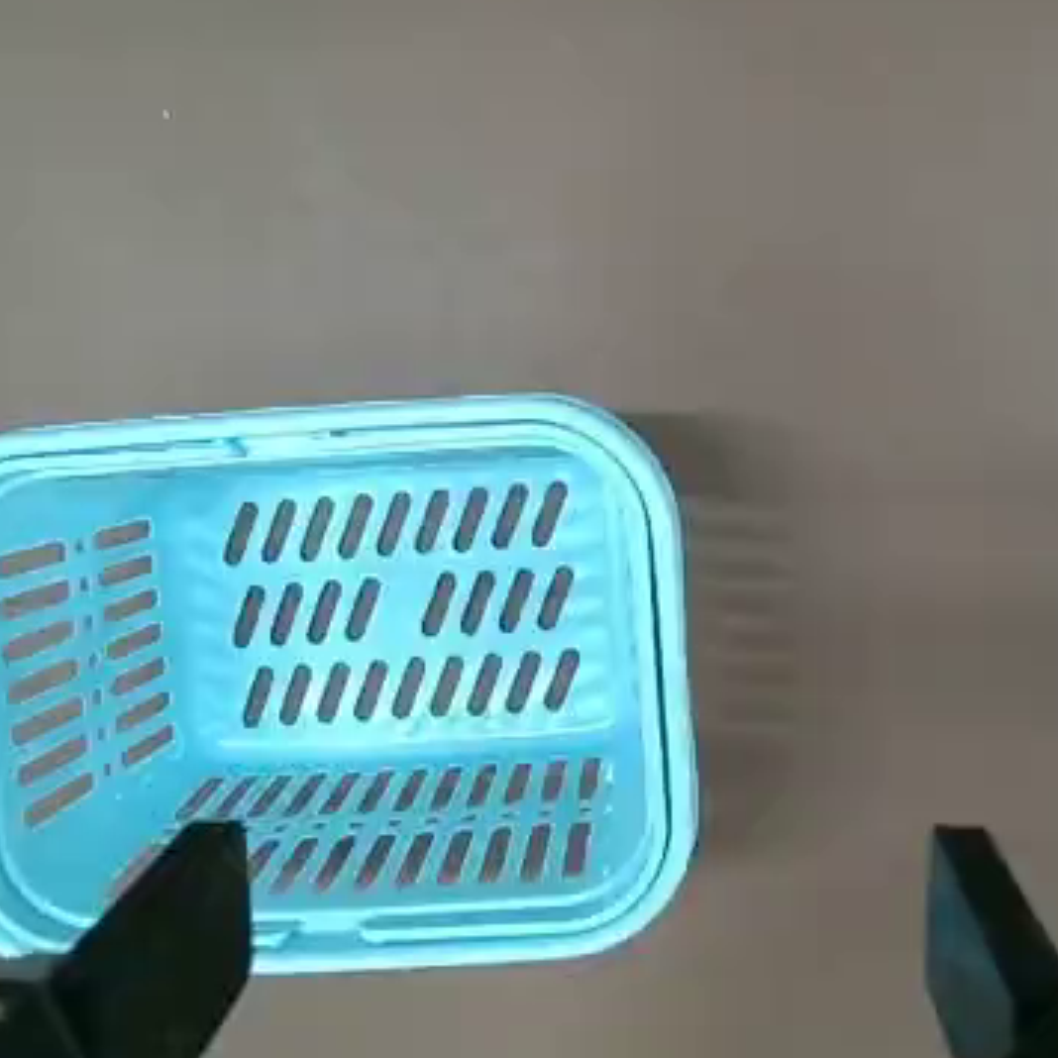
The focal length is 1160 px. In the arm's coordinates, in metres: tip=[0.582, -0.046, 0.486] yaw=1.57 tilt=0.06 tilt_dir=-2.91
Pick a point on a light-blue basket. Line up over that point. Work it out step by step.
Light-blue basket: at (295, 438)
Where the gripper would land: (659, 547)
Offset right in the image ≈ -0.148 m
Offset up in the image ≈ 0.044 m
Image right, in the arm's axes = (cos(yaw), sin(yaw)) = (cos(1.57), sin(1.57)) = (0.001, 1.000)
Image up, in the arm's axes = (-sin(yaw), cos(yaw)) = (-1.000, 0.001)
Move = offset right × image right + offset up × image up = -0.148 × (0.001, 1.000) + 0.044 × (-1.000, 0.001) = (-0.044, -0.148) m
Goal = tip + move = (0.582, -0.046) + (-0.044, -0.148) = (0.538, -0.194) m
Distance to move = √((-0.044)² + (-0.148)²) = 0.154 m
Lined up before moving (within 0.02 m)? 0.154 ≥ 0.02, so no
